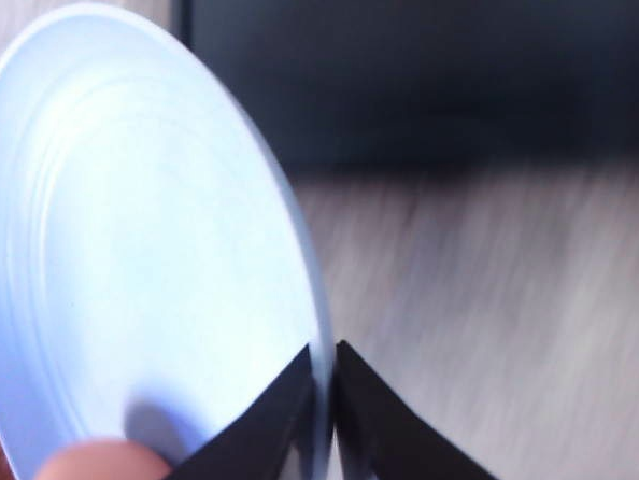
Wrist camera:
Which is the more distant of the point at (218,186) and the point at (73,144)?
point at (73,144)
Which is the more distant of the point at (444,106) and the point at (365,250)?
point at (365,250)
Which is the more distant of the point at (257,386) and the point at (43,214)?
point at (43,214)
how about the point at (609,233), is it farther than 0.2 metres from the camera
No
Can you measure the point at (257,386) to the point at (43,214) in meters? A rough figure will do. Leave out the unit.
0.12
